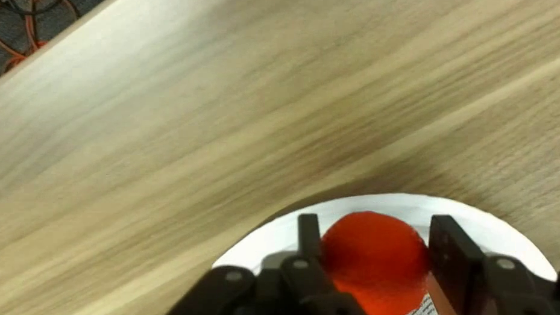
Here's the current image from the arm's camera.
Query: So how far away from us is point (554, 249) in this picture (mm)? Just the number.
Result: 234
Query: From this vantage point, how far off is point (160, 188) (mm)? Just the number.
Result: 227
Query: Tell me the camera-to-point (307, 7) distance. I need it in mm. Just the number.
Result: 194
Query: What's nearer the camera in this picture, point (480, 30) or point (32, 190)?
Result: point (480, 30)
